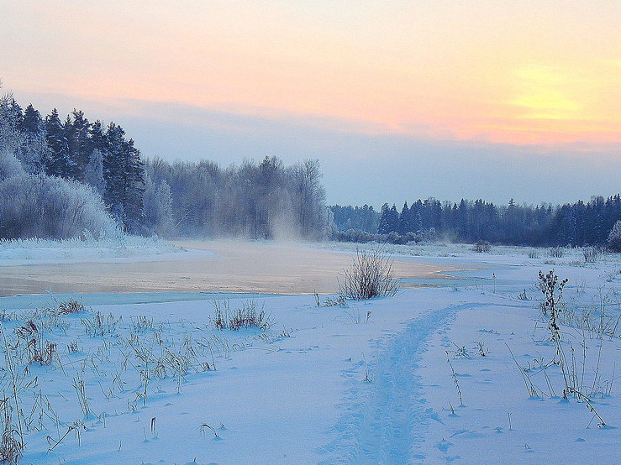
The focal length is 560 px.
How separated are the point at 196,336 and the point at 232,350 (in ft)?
5.27

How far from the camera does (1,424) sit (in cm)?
472

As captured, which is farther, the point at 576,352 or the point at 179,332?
the point at 179,332

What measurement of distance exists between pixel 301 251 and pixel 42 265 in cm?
2767

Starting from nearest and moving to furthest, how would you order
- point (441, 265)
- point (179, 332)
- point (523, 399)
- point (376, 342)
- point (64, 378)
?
point (523, 399) < point (64, 378) < point (376, 342) < point (179, 332) < point (441, 265)

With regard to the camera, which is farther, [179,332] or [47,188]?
[47,188]

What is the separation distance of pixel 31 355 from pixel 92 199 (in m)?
34.9

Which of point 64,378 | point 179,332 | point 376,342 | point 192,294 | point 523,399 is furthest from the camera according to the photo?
point 192,294

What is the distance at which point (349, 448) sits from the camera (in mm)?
3717

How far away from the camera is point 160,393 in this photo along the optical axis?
555 cm

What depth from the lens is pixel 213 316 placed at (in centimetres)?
1088

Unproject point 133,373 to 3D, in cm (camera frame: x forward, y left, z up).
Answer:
(682, 221, -175)

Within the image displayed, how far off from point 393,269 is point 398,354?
64.7ft

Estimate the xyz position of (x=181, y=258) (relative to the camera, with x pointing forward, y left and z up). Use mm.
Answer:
(34609, 8111, -1631)

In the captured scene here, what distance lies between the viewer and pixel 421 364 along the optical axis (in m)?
6.59

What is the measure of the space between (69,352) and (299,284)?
11.8 m

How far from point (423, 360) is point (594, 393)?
210cm

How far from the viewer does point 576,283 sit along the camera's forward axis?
19215mm

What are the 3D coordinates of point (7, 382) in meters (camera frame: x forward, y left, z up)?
(6.14, 3.40, -1.69)

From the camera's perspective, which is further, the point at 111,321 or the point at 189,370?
the point at 111,321

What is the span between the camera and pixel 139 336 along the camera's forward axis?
9.05 metres

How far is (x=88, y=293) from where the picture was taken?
15.1 meters

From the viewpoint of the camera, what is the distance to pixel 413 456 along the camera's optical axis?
3.70 metres
